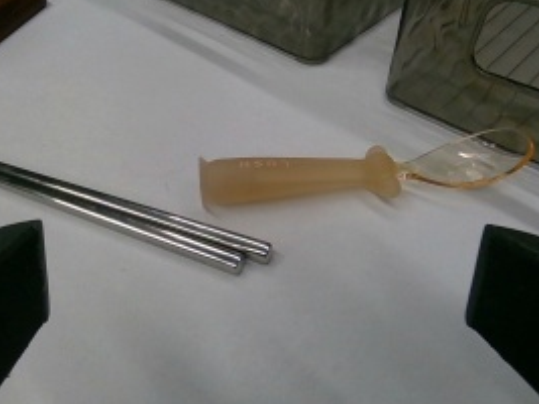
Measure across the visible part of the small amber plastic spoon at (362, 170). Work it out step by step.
Real span ≈ 13.6 cm
Opposite edges: (200, 188), (532, 153)
Span in pixels = √((532 − 200)² + (188 − 153)²) = 334 px
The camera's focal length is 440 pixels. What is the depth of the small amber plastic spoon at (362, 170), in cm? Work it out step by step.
Distance = focal length × real span ÷ span in pixels = 440 × 13.6 ÷ 334 = 17.9 cm
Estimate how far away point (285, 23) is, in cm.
23.3
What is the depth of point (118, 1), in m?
0.313
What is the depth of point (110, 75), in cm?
25.3
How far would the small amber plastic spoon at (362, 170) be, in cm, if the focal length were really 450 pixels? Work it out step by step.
Distance = focal length × real span ÷ span in pixels = 450 × 13.6 ÷ 334 = 18.3 cm
